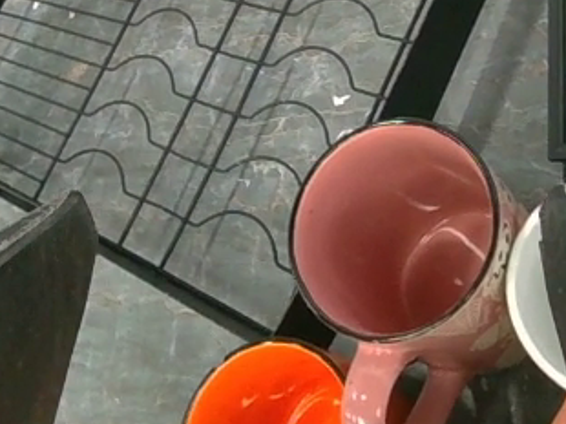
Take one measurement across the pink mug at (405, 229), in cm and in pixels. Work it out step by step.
Actual span ≈ 12.2 cm
Edges: (373, 127), (457, 397)
Apparent span = √((457 - 373)² + (397 - 127)²) = 283 px
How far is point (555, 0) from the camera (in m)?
0.39
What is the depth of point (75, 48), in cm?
57.4
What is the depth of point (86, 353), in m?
0.49
